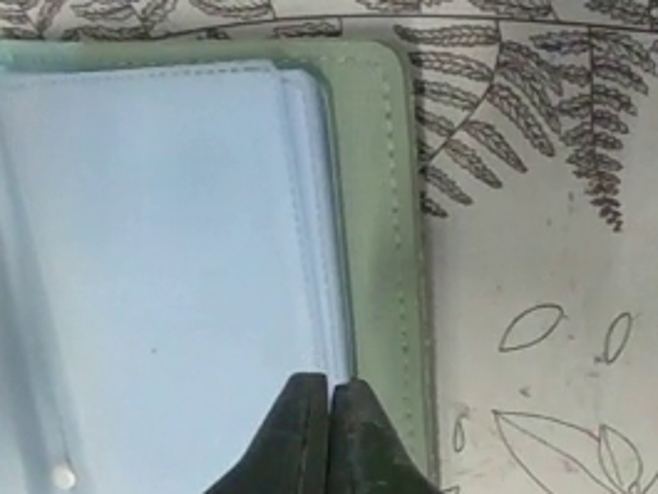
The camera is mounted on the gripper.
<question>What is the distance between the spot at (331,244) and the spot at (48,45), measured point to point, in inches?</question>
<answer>2.5 inches</answer>
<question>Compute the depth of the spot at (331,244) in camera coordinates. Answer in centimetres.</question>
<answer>17.5 centimetres</answer>
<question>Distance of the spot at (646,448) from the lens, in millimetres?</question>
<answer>163 millimetres</answer>
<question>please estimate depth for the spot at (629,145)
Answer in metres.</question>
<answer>0.151 metres</answer>
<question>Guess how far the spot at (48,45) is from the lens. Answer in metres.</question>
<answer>0.191 metres</answer>
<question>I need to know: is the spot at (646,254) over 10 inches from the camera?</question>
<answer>no</answer>
